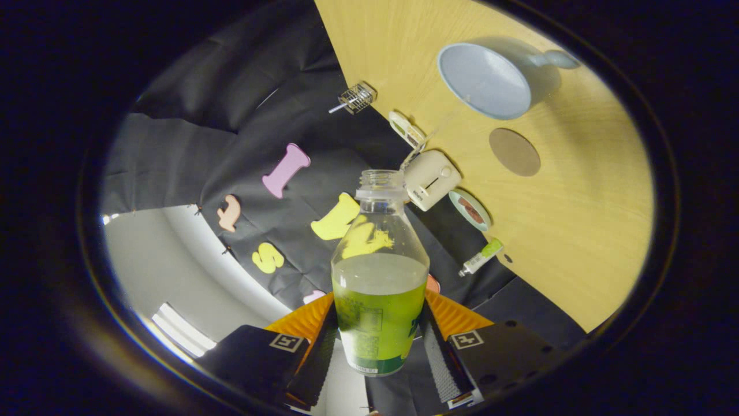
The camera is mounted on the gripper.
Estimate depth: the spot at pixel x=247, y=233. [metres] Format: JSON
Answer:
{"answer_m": 0.93}
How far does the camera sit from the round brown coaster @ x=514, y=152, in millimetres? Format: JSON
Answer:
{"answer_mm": 258}
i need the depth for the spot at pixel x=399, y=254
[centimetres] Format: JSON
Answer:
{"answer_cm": 10}
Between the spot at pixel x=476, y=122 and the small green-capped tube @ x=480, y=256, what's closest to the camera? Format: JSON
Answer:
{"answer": "spot at pixel x=476, y=122"}
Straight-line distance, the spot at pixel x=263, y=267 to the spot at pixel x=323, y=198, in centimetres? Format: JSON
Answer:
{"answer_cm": 70}
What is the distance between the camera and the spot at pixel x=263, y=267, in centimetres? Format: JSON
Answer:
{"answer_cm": 99}
